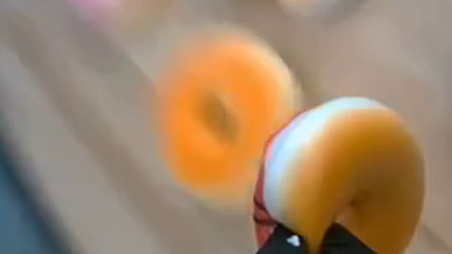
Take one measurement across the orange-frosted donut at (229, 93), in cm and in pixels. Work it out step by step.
True size ≈ 7.9 cm
Edge pixels: (179, 180), (259, 41)
Size in pixels = √((259 - 179)² + (180 - 41)²) = 160 px
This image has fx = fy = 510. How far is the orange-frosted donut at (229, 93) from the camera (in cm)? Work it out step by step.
Distance = focal length · true size / size in pixels = 510 · 7.9 / 160 = 25.2 cm
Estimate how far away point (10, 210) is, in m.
0.461
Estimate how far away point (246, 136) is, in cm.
23.1
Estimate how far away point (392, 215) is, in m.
0.110
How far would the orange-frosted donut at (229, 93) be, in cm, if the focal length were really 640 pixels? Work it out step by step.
Distance = focal length · true size / size in pixels = 640 · 7.9 / 160 = 31.6 cm
